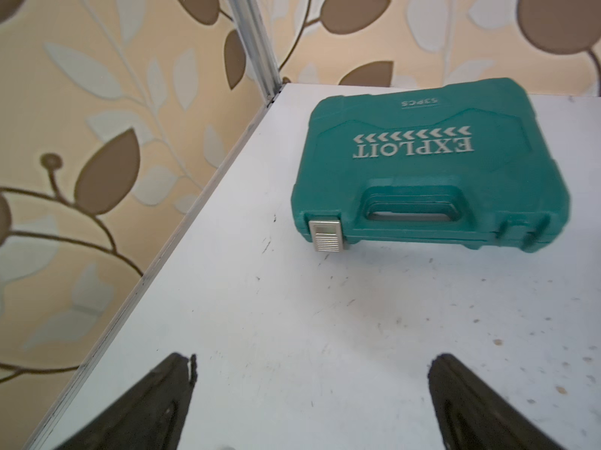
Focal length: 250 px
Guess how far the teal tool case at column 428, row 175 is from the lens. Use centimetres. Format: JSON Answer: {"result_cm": 23.7}
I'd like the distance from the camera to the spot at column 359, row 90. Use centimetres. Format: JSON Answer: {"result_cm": 42.4}
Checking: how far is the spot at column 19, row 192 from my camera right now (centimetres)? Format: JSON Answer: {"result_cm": 25.9}
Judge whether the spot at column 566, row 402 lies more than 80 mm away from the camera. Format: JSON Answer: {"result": true}
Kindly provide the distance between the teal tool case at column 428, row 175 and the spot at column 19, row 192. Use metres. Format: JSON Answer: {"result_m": 0.400}
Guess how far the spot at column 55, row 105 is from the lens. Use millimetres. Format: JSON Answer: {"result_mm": 267}
